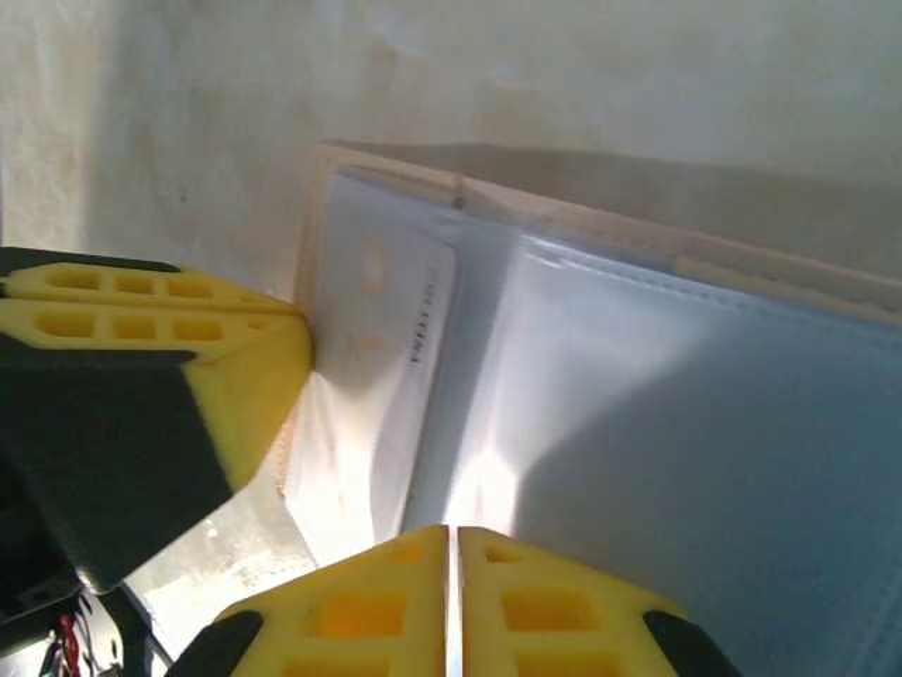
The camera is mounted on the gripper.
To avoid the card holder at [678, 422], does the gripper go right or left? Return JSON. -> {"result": "left"}
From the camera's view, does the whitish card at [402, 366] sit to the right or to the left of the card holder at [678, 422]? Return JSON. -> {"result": "left"}
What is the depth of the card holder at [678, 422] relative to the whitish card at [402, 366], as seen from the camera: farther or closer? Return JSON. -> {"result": "closer"}
